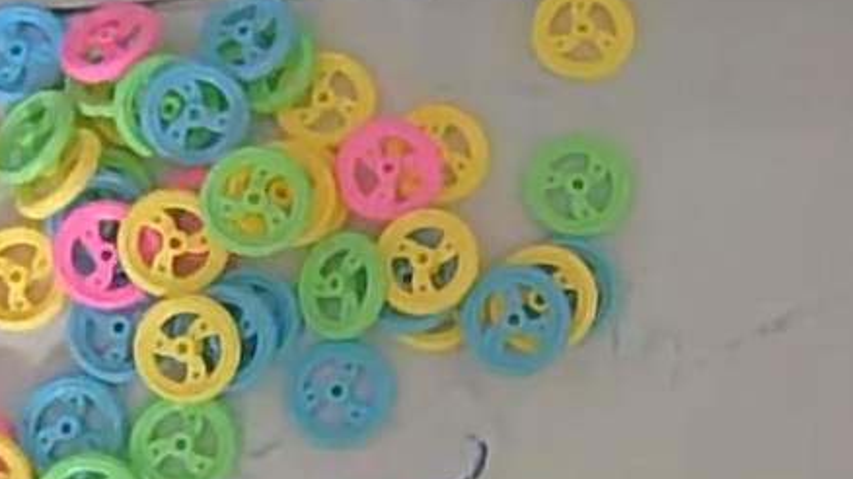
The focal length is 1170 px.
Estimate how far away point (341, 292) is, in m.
0.325
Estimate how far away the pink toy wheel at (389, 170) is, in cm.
33.6
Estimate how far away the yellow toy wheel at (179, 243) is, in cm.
32.6
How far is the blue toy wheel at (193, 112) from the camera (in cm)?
33.5
